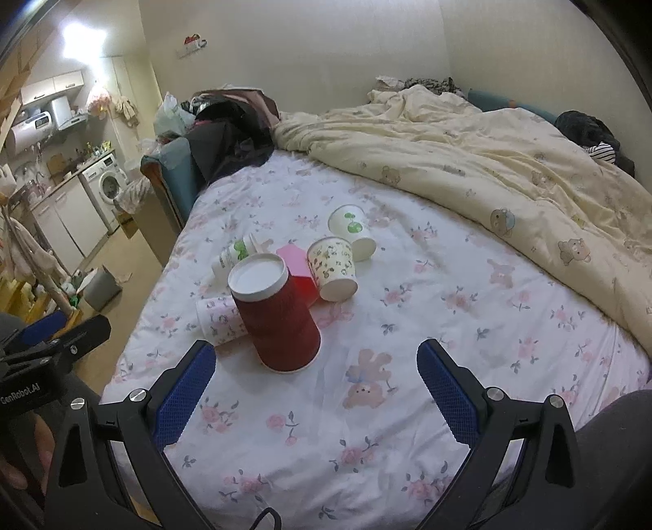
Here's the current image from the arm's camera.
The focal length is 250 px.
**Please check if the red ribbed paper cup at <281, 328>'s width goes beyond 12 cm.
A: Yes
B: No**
B

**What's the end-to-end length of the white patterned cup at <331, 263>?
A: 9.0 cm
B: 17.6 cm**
A

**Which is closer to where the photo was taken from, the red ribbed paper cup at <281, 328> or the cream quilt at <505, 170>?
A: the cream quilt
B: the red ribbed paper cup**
B

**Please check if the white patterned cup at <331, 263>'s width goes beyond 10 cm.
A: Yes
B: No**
B

